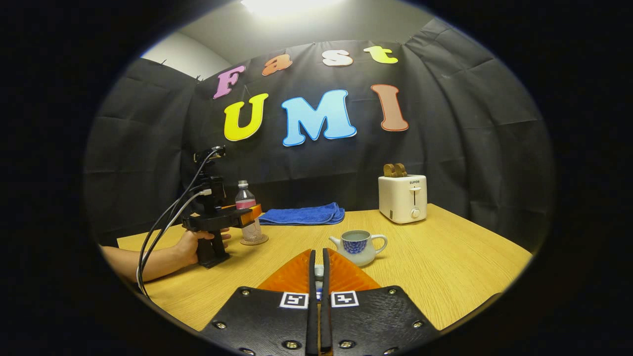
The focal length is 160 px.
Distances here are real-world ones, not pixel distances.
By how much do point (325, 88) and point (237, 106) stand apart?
53.5cm

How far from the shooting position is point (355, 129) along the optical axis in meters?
0.68

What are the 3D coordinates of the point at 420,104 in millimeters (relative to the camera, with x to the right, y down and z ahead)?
(560, -475, 618)

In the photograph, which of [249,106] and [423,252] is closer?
[423,252]

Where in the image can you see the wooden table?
(445, 267)

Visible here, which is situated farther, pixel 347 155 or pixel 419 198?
pixel 347 155

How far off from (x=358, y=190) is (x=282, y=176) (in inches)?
14.29

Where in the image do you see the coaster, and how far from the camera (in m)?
(255, 243), 0.400 m

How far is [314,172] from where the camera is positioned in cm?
71.4

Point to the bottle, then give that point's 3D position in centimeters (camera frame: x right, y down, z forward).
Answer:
(245,196), at (-19.8, 4.4, 40.5)

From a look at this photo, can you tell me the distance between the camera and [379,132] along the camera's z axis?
2.181ft

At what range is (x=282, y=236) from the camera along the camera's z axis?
0.46 metres

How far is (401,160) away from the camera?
0.65 m

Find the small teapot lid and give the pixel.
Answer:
[319,270]

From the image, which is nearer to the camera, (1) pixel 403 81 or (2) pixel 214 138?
(1) pixel 403 81

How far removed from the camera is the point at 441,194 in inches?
23.01

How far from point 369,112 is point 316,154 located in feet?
1.15

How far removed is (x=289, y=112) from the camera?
728 millimetres

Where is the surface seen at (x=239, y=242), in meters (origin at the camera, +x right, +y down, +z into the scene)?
(-0.236, 0.210, 0.408)

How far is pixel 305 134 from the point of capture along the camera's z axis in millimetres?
714

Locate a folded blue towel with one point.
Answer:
[303,215]

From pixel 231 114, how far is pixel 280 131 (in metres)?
0.38

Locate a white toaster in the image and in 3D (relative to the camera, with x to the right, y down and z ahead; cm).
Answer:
(404, 198), at (26.2, 5.5, 42.0)
